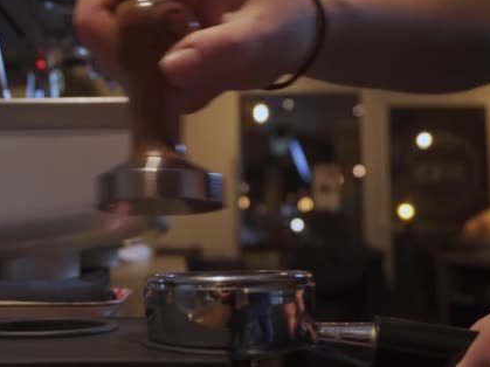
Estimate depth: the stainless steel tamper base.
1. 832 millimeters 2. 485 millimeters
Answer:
2
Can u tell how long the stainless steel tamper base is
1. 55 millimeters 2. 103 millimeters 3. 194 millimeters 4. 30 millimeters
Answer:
1
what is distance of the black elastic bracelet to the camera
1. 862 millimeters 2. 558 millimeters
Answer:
2
